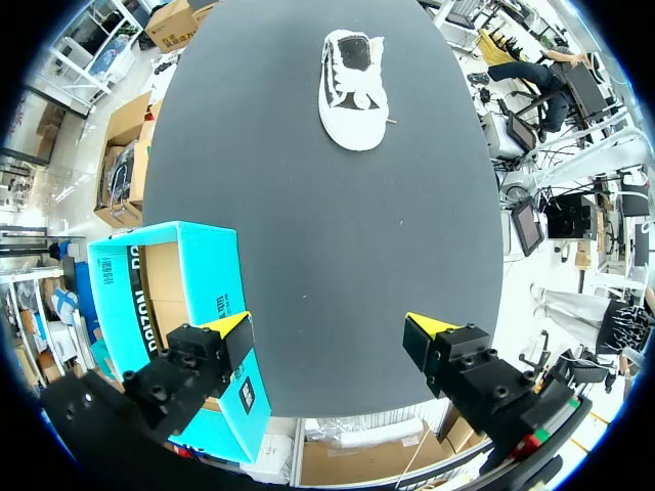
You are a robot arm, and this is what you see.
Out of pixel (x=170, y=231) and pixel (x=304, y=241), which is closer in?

pixel (x=170, y=231)

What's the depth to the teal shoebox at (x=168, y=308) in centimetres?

30.2

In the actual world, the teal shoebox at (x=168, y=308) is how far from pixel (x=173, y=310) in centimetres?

1.3

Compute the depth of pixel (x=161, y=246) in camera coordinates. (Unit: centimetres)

30.2

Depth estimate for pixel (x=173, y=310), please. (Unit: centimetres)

30.2

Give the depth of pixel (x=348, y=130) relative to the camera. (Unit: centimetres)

27.7

